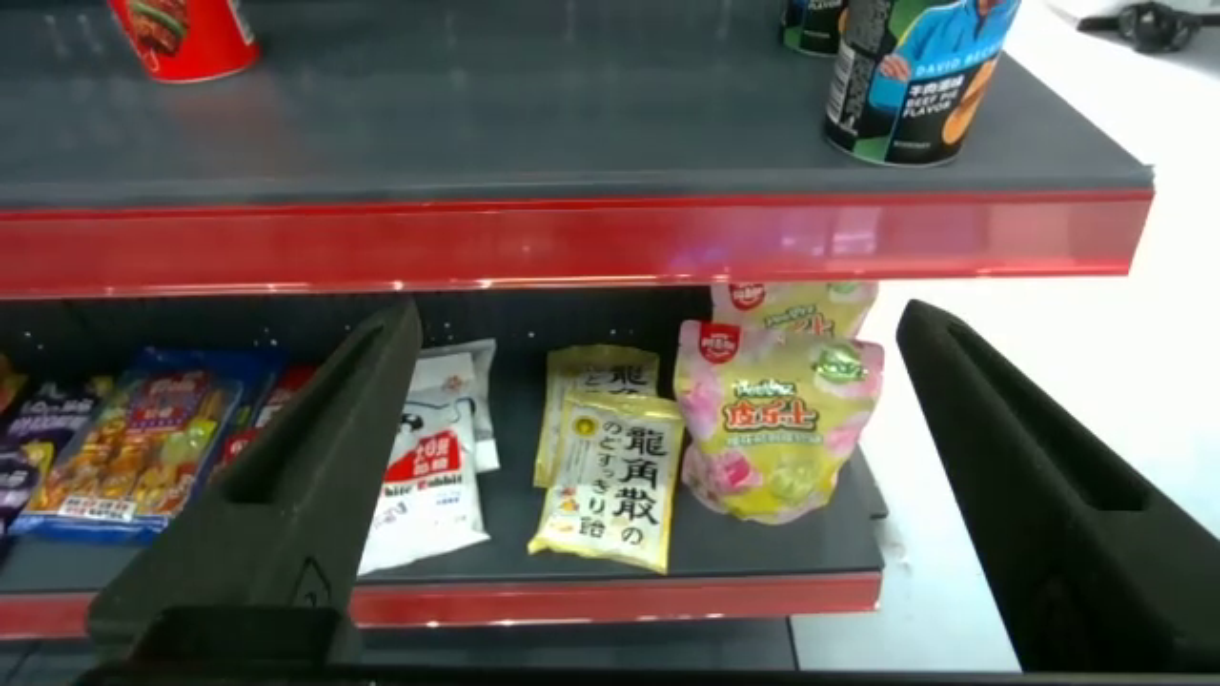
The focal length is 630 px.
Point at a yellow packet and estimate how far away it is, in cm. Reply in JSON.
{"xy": [620, 467], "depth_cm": 62.6}
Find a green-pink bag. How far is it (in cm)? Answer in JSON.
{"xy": [782, 420], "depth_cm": 54.4}
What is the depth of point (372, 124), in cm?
31.9
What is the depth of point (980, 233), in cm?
28.2
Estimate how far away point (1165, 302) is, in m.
1.793
